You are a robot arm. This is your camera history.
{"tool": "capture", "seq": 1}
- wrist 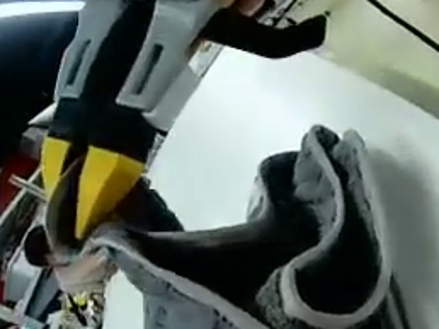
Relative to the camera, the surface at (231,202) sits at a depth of 15.5 in.
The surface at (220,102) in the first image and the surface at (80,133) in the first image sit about 21.5 in from each other.
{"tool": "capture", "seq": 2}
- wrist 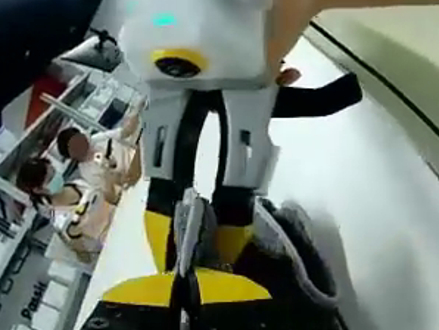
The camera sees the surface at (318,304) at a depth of 7.8 in.
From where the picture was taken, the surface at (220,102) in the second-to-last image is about 27.7 in away.
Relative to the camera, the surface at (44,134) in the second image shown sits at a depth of 128.7 in.
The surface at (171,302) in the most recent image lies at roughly 3.5 in from the camera.
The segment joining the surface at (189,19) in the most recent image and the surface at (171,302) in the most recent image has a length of 4.6 in.
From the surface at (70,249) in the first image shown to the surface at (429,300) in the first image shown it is 6.8 in.
